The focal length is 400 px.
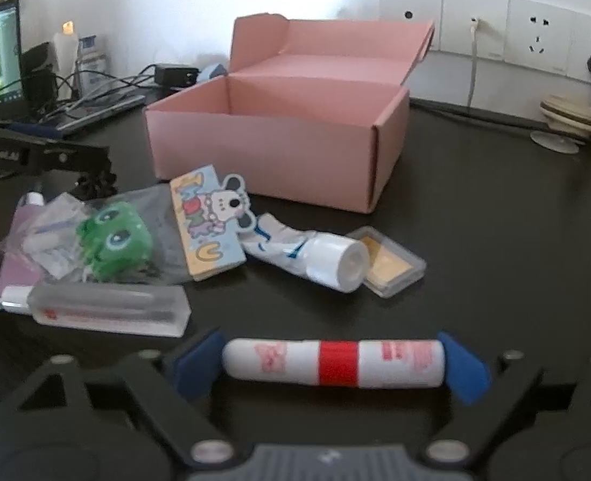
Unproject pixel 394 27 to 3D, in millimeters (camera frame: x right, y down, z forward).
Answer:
(103, -230, 378)

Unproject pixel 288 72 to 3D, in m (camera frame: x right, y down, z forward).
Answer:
(-0.008, -0.152, 0.340)

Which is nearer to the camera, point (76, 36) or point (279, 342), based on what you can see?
point (279, 342)

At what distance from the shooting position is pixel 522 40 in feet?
1.285

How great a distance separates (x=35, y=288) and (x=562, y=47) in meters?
0.567

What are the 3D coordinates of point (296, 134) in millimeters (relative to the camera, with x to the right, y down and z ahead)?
(0, -63, 232)

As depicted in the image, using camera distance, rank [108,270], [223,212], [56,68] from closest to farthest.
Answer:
[108,270]
[223,212]
[56,68]

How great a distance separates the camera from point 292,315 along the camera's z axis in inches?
7.09

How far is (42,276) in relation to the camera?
19.9cm

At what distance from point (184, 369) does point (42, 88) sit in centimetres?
78.1

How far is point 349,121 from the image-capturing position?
0.328 metres

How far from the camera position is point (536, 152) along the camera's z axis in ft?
1.103

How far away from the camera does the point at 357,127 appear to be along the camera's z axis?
8.47 inches

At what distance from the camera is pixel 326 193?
0.247m

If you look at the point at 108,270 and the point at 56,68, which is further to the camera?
the point at 56,68

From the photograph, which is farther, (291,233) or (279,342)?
(291,233)

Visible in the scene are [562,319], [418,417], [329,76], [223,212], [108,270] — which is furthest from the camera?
[329,76]

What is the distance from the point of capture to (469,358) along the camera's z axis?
0.354ft

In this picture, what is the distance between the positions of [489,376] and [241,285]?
0.132m

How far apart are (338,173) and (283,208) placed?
0.045m

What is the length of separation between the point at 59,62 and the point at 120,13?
7.33 inches

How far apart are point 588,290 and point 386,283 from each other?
0.118m

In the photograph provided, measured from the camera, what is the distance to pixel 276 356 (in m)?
0.134
